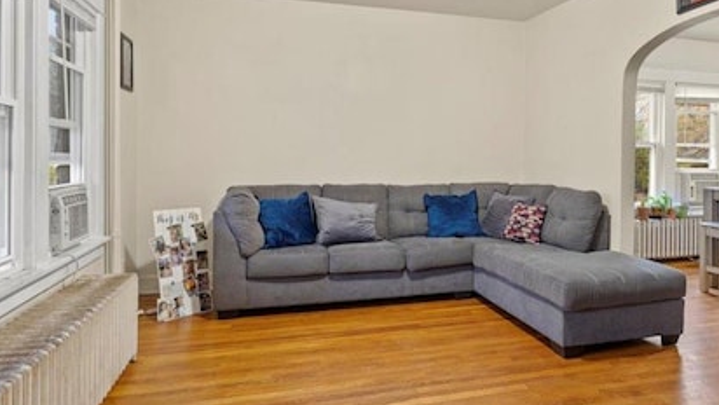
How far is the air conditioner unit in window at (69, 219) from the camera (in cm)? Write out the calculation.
Opposite edges: (67, 184), (68, 249)
True size ≈ 35.5 cm
Apparent size = √((68 − 67)² + (249 − 184)²) = 65 px
Focal length ≈ 520 px
Depth = focal length × true size / apparent size = 520 × 35.5 / 65 = 284.0 cm
